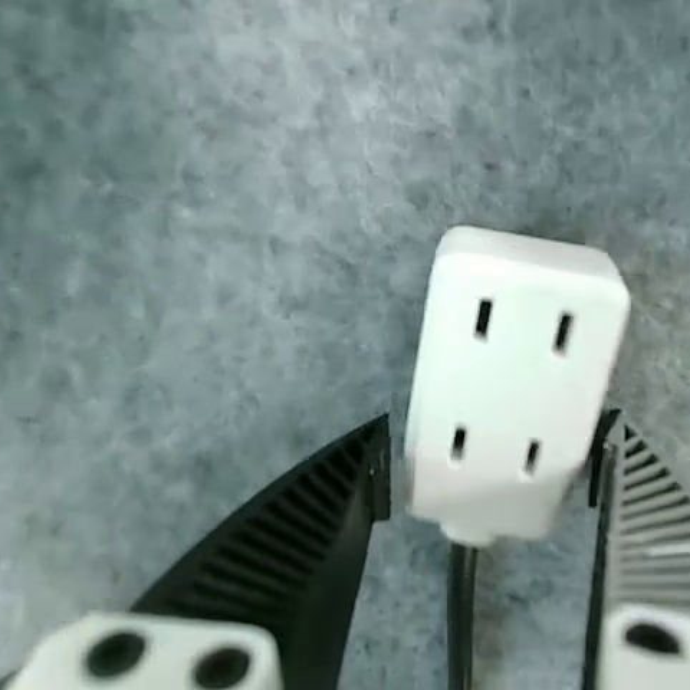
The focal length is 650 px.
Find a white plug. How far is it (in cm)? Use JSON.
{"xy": [525, 312], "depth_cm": 10.2}
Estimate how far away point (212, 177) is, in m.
0.121
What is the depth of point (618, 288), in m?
0.100
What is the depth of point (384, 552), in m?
0.139
